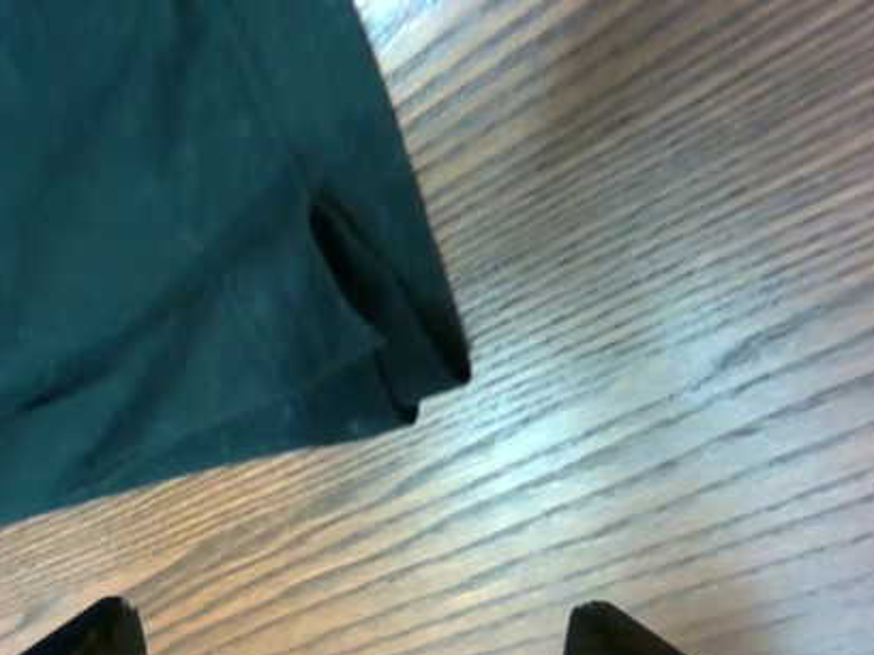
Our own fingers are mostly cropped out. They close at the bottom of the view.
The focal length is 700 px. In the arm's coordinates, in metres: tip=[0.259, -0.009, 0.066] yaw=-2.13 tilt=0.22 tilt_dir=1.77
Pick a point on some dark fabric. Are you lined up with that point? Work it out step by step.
Dark fabric: pixel (61, 285)
Where the gripper would land: (406, 360)
Gap right in the image ≈ -0.079 m
Gap up in the image ≈ 0.013 m
Image right, in the arm's axes = (cos(yaw), sin(yaw)) = (cos(-2.13), sin(-2.13)) = (-0.531, -0.848)
Image up, in the arm's axes = (-sin(yaw), cos(yaw)) = (0.848, -0.531)
Move = gap right × image right + gap up × image up = -0.079 × (-0.531, -0.848) + 0.013 × (0.848, -0.531) = (0.053, 0.060) m
Target = tip + move = (0.259, -0.009) + (0.053, 0.060) = (0.312, 0.051) m
Length of the move = √(0.053² + 0.060²) = 0.080 m
Lined up (within 0.02 m)? 0.080 ≥ 0.02, so no
